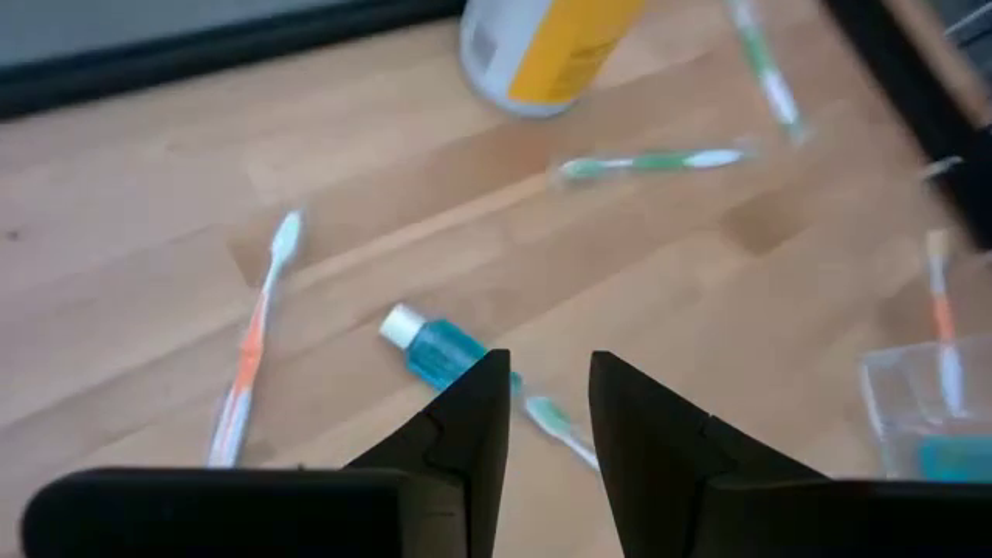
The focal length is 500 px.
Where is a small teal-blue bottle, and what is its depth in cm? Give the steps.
Pixel: (442, 351)
Edge pixels: (411, 368), (446, 321)
Size in pixels = √((446 − 411)² + (368 − 321)²) = 59 px
True size ≈ 3.5 cm
Distance = focal length × true size ÷ size in pixels = 500 × 3.5 ÷ 59 = 29.7 cm
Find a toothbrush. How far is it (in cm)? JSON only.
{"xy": [228, 434], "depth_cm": 26.9}
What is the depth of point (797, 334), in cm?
41.4
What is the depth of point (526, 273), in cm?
35.4
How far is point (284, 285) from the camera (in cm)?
30.2
